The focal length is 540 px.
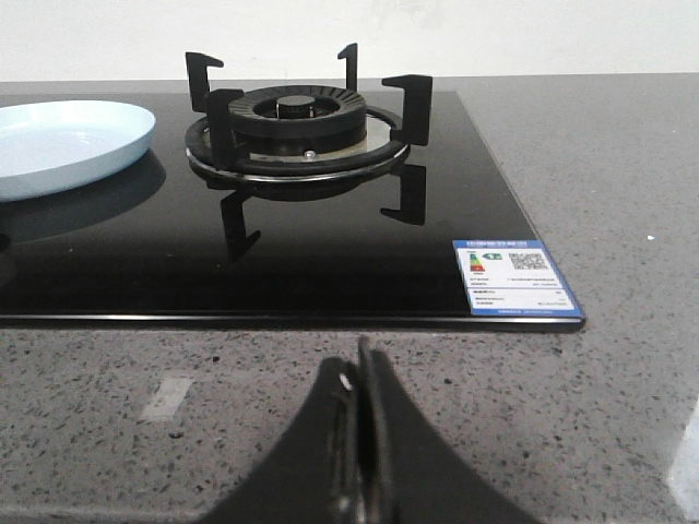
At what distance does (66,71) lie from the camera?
688 mm

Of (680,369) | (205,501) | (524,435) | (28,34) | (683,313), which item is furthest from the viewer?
(28,34)

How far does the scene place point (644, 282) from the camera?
263mm

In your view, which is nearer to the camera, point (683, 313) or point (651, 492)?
point (651, 492)

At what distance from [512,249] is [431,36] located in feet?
1.52

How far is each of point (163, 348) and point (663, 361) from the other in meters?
0.20

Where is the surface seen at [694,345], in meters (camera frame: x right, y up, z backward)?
(0.143, -0.039, -0.223)

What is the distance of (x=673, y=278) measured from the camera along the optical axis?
0.27 meters

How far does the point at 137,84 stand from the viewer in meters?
0.67

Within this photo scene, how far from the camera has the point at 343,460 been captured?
0.248ft

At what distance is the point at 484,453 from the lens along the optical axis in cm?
17.6

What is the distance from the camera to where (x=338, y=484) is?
0.226ft

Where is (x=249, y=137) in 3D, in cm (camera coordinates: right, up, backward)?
(-7.0, 8.1, -38.9)

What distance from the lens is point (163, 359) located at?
0.714ft

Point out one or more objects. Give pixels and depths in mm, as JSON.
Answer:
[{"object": "blue-and-white label", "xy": [513, 278], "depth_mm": 254}]

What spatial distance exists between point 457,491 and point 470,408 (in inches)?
5.23

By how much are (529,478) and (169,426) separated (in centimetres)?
12.0
